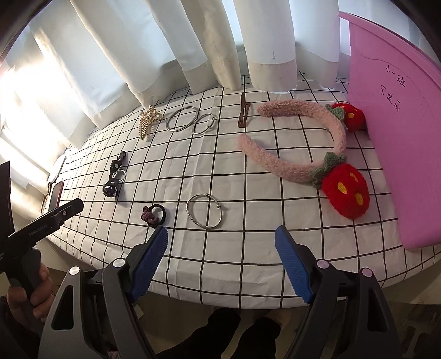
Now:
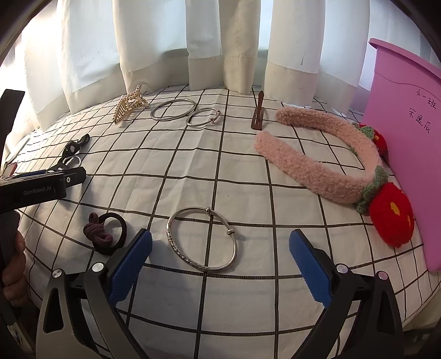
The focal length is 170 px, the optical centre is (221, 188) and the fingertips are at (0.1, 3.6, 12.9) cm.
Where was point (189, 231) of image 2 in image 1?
[198, 208]
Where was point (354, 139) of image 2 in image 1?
[326, 120]
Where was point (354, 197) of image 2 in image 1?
[305, 178]
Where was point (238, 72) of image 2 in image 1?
[226, 74]
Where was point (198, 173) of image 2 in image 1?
[201, 172]
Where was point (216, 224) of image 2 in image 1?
[212, 202]
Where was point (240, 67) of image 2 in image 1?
[226, 70]
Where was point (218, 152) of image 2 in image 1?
[213, 154]
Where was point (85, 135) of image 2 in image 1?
[122, 152]
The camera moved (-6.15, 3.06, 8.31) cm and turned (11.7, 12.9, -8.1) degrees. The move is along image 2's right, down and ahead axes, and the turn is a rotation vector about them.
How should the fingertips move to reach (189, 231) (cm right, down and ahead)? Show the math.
Match in image 1: (198, 208)
Lens distortion: small
Corrected for the turn = (198, 208) rotated by (-11.7, -12.9, 8.1) degrees = (149, 240)
Shift in x = 149 - 189 = -40 px
Pixels from centre = 149 - 221 = -72 px
Depth = (focal length · move right - pixels from centre · move ahead) / shift = (170 · (-6.15) - (-72) · 8.31) / (-40) = (-1045.5 - (-598.32)) / (-40) = -447.18 / (-40) = 11.2 cm
Right of the camera ≈ -2.2 cm
Down from the camera ≈ 3.0 cm
Offset = (right, down, depth) - fingertips = (-2.2, 3.0, 11.2) - (0.1, 3.6, 12.9) = (-2.3, -0.6, -1.7) cm
If I closed now, would that point be between the fingertips? maybe
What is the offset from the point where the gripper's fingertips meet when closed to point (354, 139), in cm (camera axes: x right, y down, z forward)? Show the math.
Match in image 1: (326, 120)
Lens distortion: too large to triangulate
Depth ≈ 16.8 cm
Right of the camera ≈ 17.9 cm
Down from the camera ≈ -6.6 cm
Offset = (right, down, depth) - fingertips = (17.9, -6.6, 16.8) - (0.1, 3.6, 12.9) = (17.8, -10.2, 3.9) cm
If I closed now, would that point be between the fingertips? no
